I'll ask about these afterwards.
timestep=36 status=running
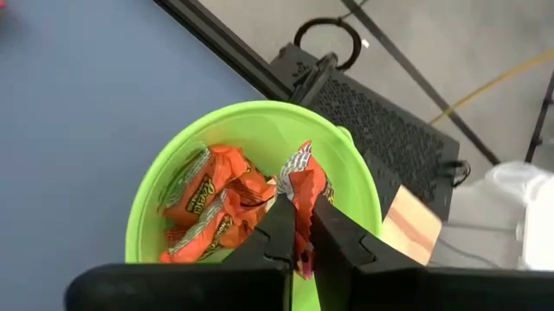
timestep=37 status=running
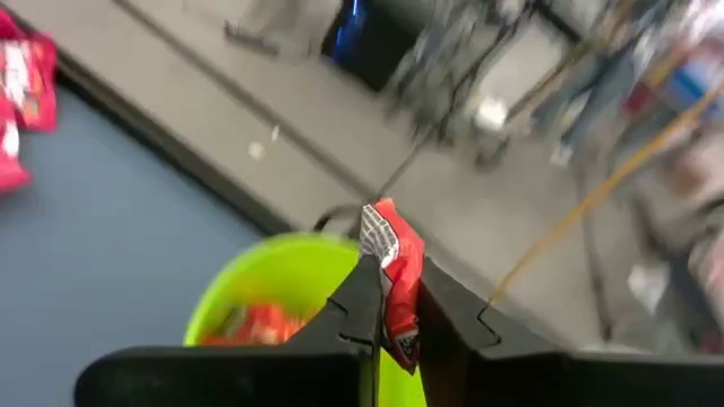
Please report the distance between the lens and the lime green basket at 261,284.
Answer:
0.23 meters
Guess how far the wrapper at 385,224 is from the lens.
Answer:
0.11 meters
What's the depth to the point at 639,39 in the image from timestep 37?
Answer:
2.24 meters
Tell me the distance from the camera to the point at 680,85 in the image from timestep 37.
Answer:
2.71 meters
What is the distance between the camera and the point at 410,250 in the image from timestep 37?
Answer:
0.10 meters
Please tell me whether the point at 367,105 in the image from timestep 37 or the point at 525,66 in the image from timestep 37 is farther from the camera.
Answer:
the point at 525,66 in the image from timestep 37
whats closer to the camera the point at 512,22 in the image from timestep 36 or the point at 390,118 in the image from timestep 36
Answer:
the point at 390,118 in the image from timestep 36
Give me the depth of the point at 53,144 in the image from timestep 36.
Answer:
0.21 meters
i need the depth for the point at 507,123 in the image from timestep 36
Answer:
1.94 meters
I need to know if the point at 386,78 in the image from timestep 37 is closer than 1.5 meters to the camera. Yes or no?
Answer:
no
